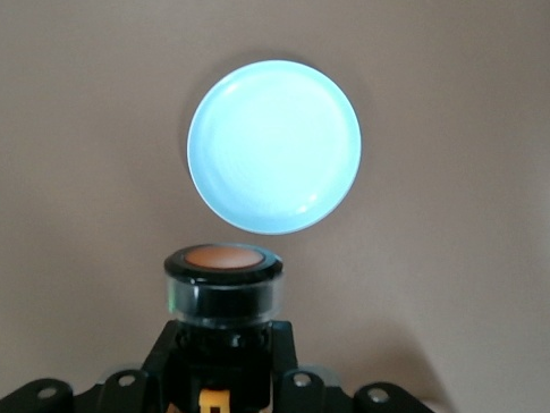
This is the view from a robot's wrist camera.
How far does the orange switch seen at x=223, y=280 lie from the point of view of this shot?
128 mm
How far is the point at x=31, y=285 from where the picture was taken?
486 mm
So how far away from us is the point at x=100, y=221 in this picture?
477 mm
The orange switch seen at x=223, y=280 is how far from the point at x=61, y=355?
484 mm
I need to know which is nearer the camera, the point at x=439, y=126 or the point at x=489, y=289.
The point at x=439, y=126
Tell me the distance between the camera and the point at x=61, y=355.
518 mm
